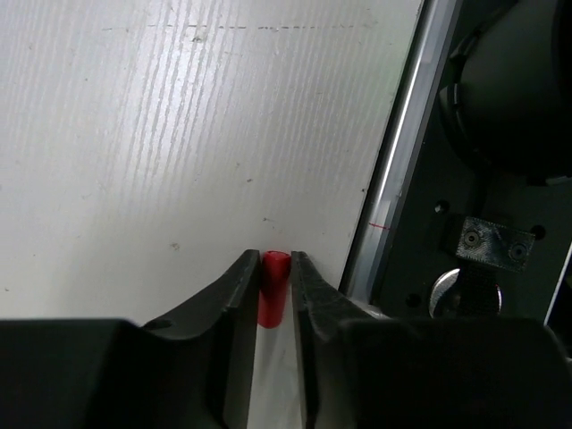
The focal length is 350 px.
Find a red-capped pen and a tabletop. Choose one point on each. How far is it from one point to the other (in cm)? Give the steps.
Red-capped pen: at (273, 288), depth: about 14.2 cm
Tabletop: at (180, 134), depth: about 14.6 cm
Difference across the image: about 7.4 cm
Depth difference = 14.6 - 14.2 = 0.4 cm
Straight-line distance = sqrt(difference across the image^2 + depth difference^2) = sqrt(7.4^2 + 0.4^2) = 7.4 cm
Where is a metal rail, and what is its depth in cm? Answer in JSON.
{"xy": [404, 156], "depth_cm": 14.2}
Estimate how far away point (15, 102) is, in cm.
14.6
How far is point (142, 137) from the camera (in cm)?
14.6
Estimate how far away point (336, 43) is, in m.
0.14
